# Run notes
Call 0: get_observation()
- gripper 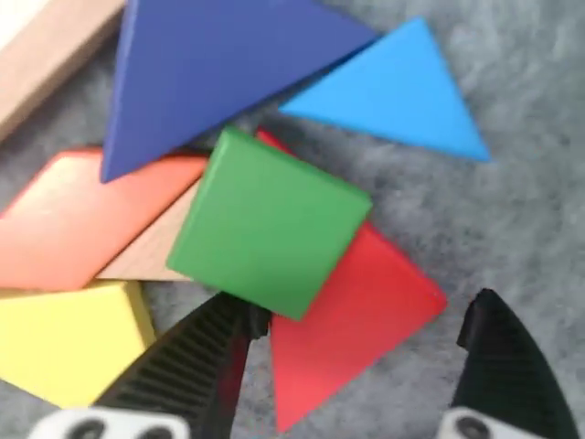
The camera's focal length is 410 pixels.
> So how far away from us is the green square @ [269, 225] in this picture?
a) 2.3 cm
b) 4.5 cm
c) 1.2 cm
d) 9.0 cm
d
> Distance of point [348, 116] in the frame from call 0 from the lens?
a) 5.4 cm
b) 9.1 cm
b
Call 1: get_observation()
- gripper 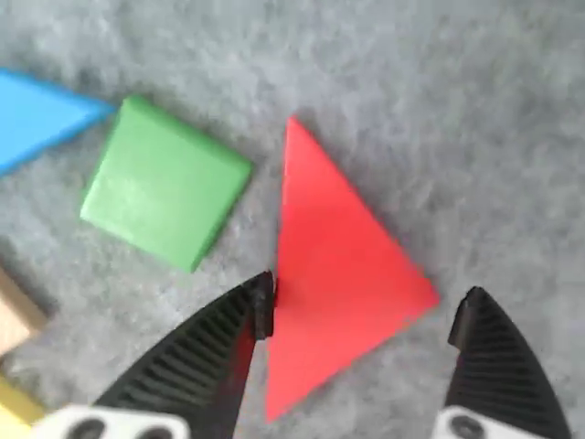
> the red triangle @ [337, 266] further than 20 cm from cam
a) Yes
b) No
b
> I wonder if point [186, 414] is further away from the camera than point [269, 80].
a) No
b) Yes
a
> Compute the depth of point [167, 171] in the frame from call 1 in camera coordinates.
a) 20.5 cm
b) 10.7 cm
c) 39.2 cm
b
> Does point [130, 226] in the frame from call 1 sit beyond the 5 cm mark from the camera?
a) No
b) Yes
b
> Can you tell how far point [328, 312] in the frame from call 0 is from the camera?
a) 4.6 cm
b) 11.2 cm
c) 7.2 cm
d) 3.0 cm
b
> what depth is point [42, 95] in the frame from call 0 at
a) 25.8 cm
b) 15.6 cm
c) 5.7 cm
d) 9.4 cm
d
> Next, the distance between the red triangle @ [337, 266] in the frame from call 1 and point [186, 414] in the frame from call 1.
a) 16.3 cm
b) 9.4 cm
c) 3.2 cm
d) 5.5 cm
d
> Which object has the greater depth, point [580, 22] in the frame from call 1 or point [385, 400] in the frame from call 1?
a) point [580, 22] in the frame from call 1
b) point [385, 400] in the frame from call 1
b
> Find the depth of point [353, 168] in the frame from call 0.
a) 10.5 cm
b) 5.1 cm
a
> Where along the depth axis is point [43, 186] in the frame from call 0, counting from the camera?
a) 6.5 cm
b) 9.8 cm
b
